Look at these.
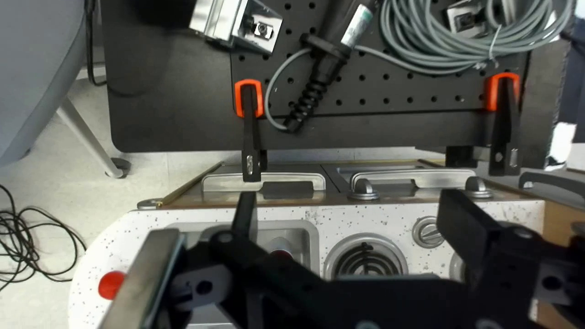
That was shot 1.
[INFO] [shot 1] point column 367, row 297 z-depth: 0.083m
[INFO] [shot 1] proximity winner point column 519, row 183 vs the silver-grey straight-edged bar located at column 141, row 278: the silver-grey straight-edged bar located at column 141, row 278
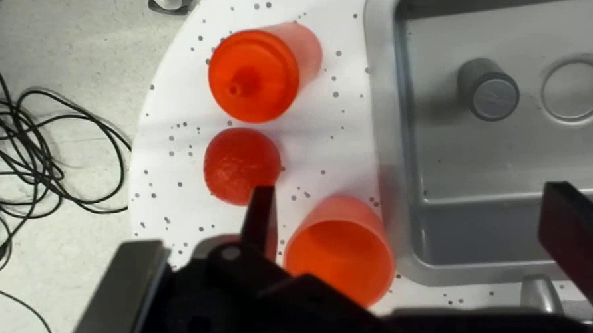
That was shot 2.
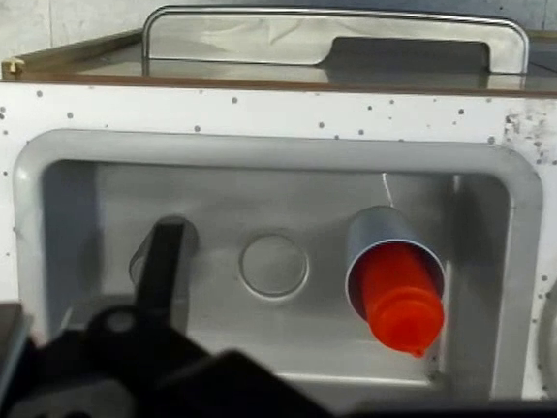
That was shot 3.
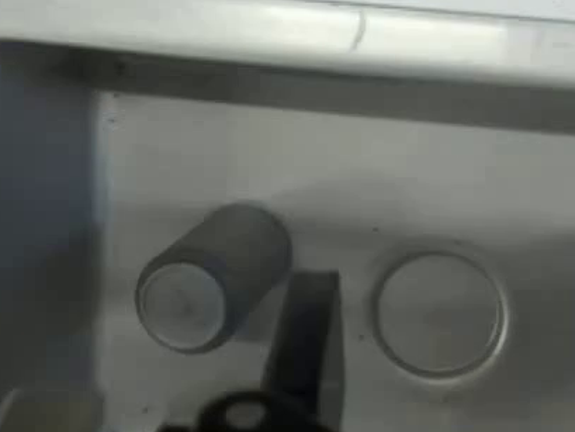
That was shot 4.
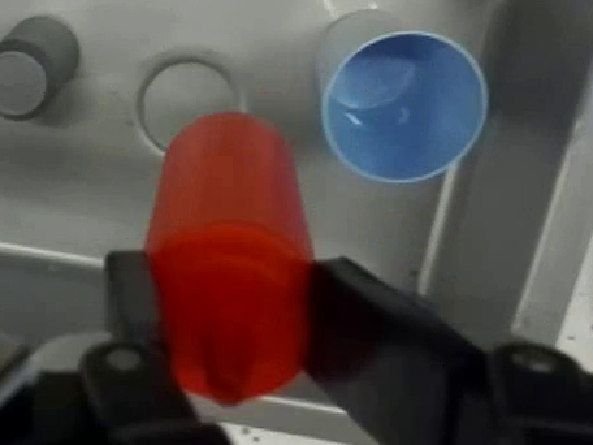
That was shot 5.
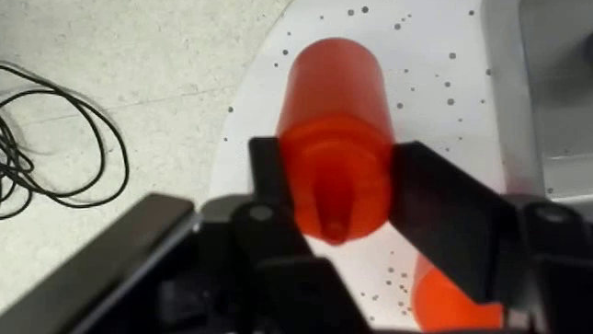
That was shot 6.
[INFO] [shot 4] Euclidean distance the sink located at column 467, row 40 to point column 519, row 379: 0.126m
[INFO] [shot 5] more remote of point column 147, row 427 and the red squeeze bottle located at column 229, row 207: the red squeeze bottle located at column 229, row 207
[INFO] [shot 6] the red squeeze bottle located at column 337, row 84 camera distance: 0.184m
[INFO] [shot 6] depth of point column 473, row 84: 0.319m
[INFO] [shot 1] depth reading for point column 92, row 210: 1.119m
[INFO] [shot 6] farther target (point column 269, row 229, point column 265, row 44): point column 265, row 44
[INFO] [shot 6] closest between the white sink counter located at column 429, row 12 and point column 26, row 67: the white sink counter located at column 429, row 12
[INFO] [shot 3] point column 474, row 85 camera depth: 0.356m
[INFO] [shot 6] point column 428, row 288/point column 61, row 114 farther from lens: point column 61, row 114
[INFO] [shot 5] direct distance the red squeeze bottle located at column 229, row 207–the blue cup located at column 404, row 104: 0.158m
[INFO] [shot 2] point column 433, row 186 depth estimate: 0.345m
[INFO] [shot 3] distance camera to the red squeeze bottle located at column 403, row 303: 0.327m
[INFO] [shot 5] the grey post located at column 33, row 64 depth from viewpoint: 0.308m
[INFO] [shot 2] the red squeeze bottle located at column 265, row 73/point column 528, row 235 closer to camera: the red squeeze bottle located at column 265, row 73
